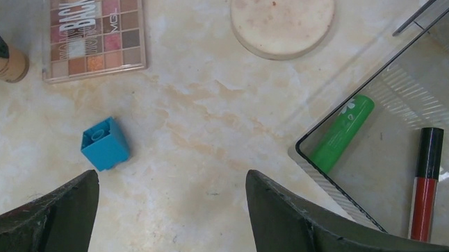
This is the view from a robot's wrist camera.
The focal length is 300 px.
Prompt: What depth would a depth sensor at the camera report for the blue cube at (105, 147)? Answer in metres. Answer in a sentence.
Response: I'd estimate 0.258 meters.

Prompt: What's the along-axis gap between the gripper tips and the red lip gloss? Answer in metres. Tell me briefly.
Response: Looks like 0.062 meters.

Prompt: how much do we shift the wrist sideways to center the fingers on the green tube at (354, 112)
Answer in metres. Tell me briefly.
Response: Roughly 0.138 meters right.

Prompt: What is the lateral distance, with direction, from the gripper tips to the blue cube at (105, 147)? Answer in metres. Tell me briefly.
Response: 0.060 meters left, approximately.

Prompt: The green tube: how far in front of the fingers, along the direction the hand points? Answer in metres. Tell me briefly.
Response: Roughly 0.080 meters ahead of the tips.

